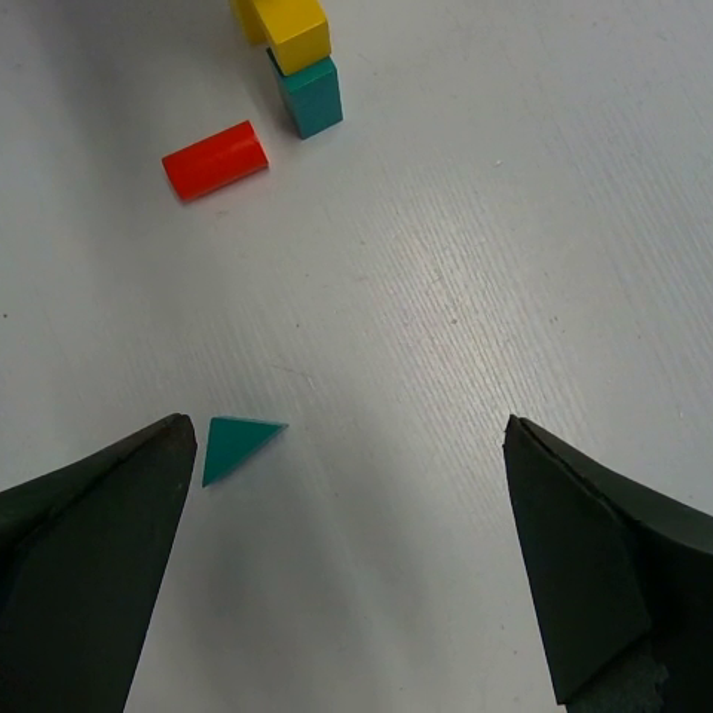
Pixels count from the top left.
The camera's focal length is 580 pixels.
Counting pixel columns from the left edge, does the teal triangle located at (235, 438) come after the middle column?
no

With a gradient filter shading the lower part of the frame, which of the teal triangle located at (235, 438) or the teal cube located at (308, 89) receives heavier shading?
the teal triangle

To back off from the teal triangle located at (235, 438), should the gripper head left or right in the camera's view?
right

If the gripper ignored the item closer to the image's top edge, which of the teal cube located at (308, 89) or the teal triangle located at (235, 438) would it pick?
the teal triangle

